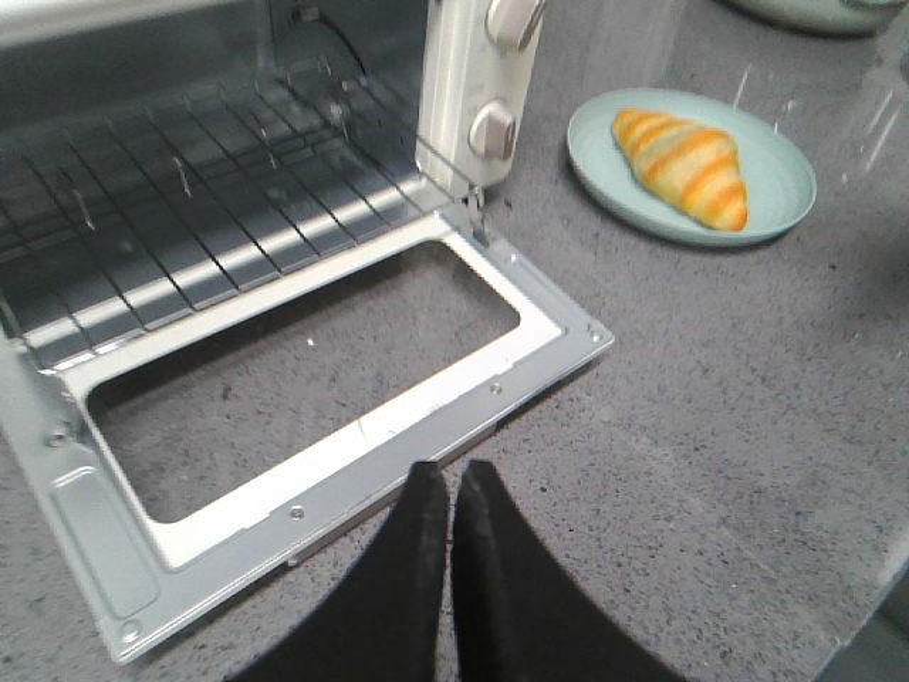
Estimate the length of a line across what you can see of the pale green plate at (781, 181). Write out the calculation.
Physical span: about 19.9 cm
Edge pixels: (568, 128), (809, 209)
Span in the image = sqrt((809 - 568)^2 + (209 - 128)^2) = 254 px
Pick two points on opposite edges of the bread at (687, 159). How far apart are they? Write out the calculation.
Physical span: about 6.8 cm
Edge pixels: (664, 199), (706, 127)
Span in the image = sqrt((706 - 664)^2 + (199 - 127)^2) = 83 px
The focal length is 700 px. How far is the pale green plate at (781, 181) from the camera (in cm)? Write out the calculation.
Distance from the camera = focal length * physical span / span in the image = 700 * 19.9 / 254 = 54.8 cm
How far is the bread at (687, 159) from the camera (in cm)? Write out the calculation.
Distance from the camera = focal length * physical span / span in the image = 700 * 6.8 / 83 = 57.3 cm
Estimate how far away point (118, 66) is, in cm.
45.9
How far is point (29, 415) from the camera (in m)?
0.319
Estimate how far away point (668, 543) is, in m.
0.356
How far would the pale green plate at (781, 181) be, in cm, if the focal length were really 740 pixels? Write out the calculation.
Distance from the camera = focal length * physical span / span in the image = 740 * 19.9 / 254 = 58.0 cm
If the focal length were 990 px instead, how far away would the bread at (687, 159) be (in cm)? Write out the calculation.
Distance from the camera = focal length * physical span / span in the image = 990 * 6.8 / 83 = 81.1 cm
